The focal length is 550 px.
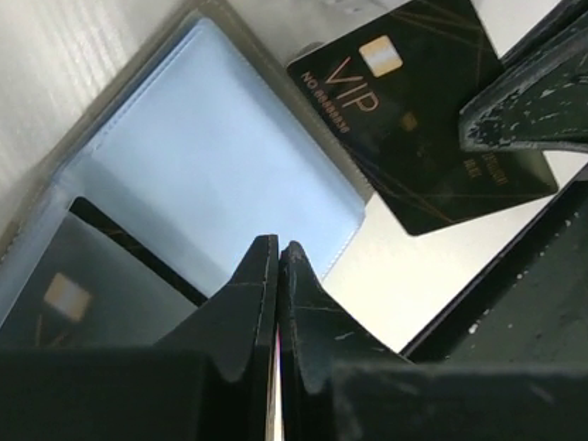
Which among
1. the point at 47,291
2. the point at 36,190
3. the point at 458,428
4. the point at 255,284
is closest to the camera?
the point at 458,428

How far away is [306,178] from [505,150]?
6.7 centimetres

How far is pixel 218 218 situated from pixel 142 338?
0.152 ft

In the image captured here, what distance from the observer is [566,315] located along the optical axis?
342mm

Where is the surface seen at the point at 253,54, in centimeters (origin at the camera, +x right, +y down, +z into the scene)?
(-1.4, -5.9, 19.1)

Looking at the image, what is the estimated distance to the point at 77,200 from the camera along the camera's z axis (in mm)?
150

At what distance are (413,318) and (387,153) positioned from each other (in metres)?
0.11

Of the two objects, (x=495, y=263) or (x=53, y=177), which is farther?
(x=495, y=263)

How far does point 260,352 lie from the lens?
0.08 metres

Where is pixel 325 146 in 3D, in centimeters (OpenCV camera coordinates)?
(1.2, -2.9, 21.6)

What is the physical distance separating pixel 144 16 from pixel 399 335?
0.581 feet

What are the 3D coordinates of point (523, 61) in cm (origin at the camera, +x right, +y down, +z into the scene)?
(6.2, -4.3, 14.7)

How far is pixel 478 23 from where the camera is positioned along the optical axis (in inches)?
5.63

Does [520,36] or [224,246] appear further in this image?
[520,36]

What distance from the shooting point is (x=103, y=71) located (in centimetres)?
16.0

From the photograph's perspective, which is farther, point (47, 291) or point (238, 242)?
point (238, 242)

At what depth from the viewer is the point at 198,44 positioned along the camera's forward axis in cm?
16.9

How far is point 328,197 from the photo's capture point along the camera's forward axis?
0.21 meters

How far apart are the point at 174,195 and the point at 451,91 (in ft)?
0.29

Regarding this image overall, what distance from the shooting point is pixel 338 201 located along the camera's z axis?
8.28 inches

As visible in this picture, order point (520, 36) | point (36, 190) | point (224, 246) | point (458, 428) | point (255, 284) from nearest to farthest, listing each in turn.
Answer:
point (458, 428) < point (255, 284) < point (36, 190) < point (224, 246) < point (520, 36)

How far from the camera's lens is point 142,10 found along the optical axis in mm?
164
